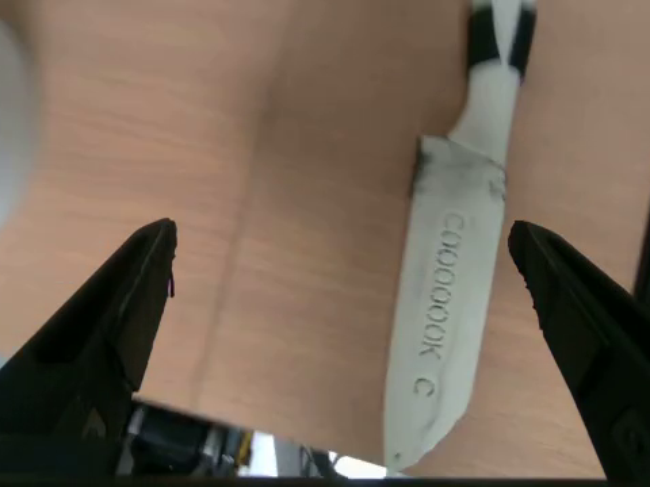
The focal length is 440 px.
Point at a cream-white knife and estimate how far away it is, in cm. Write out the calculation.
Pixel: (444, 325)
Edge pixels: (408, 228), (499, 242)
Apparent size = √((499 − 408)² + (242 − 228)²) = 92 px
Real size ≈ 4.7 cm
Depth = focal length × real size ÷ apparent size = 440 × 4.7 ÷ 92 = 22.5 cm
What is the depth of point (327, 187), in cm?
24.6
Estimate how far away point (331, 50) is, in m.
0.253
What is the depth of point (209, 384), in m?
0.239
